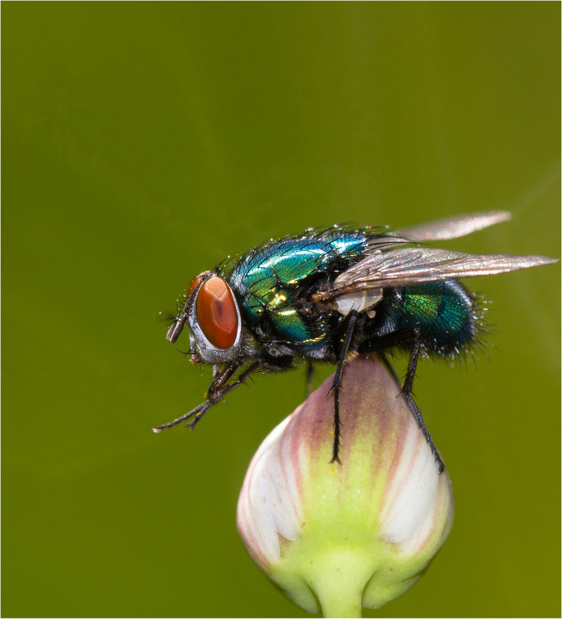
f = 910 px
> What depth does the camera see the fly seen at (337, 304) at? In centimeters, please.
2.6 cm.
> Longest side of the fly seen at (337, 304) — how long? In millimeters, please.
11 mm.
